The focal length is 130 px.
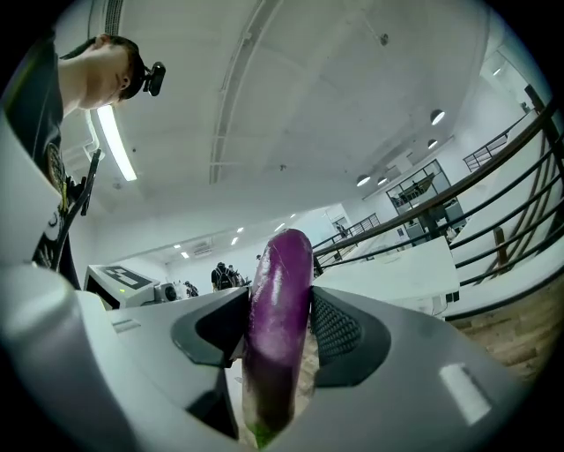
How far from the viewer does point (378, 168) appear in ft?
20.054

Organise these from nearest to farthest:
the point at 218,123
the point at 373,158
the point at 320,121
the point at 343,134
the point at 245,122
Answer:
the point at 218,123 < the point at 245,122 < the point at 320,121 < the point at 343,134 < the point at 373,158

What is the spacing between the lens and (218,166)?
2.782 meters

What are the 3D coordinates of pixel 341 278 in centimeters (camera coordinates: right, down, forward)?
(54.3, 48.6, 108.9)

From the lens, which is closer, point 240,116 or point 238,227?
point 240,116

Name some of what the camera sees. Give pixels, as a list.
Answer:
- glossy purple eggplant (280, 282)

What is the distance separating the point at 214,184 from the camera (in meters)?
3.183

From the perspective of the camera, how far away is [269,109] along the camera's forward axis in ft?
7.120

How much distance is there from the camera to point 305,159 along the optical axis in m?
4.131

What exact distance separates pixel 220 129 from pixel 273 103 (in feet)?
3.726

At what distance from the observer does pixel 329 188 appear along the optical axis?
5.347 meters

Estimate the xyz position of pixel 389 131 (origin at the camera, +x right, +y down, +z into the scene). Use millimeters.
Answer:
(4248, -3660, 3736)

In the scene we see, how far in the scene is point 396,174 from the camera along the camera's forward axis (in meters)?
5.463

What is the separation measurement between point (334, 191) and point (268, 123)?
4094 millimetres

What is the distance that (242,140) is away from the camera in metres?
2.605

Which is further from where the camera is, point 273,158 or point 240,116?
point 273,158

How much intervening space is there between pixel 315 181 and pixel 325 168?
0.751 meters

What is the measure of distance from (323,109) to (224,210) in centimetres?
353.1
